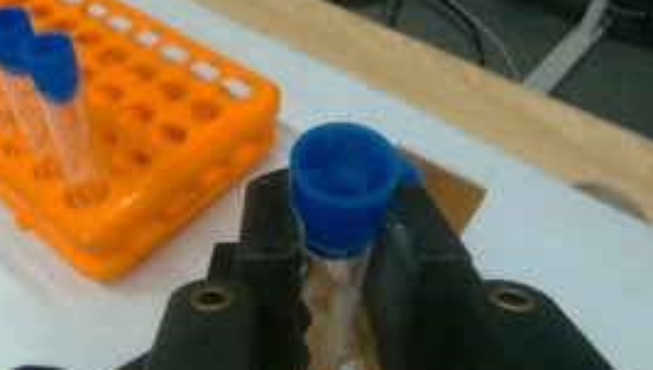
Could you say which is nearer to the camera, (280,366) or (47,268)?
(280,366)

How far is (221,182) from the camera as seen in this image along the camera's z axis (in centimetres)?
26.1

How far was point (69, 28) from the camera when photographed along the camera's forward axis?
29.5cm

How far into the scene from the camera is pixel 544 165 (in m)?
0.343

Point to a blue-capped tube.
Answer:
(341, 194)

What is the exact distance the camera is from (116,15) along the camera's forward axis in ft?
0.977

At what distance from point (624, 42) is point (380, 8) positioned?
70.2cm

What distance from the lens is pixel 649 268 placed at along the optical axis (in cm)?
27.1

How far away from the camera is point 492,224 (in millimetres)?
281

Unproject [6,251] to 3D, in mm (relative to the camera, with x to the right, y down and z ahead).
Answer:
(-154, 32, 241)

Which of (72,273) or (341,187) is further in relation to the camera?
(72,273)

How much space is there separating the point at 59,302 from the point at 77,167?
73mm

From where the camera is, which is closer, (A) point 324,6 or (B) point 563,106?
(B) point 563,106

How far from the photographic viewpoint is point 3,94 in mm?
196

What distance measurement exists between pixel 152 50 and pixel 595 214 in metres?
0.249

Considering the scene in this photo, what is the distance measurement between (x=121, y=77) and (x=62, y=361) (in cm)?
13.6

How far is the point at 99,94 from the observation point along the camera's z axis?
0.836 ft

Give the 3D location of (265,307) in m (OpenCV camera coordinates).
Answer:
(-0.009, 0.017, 0.075)
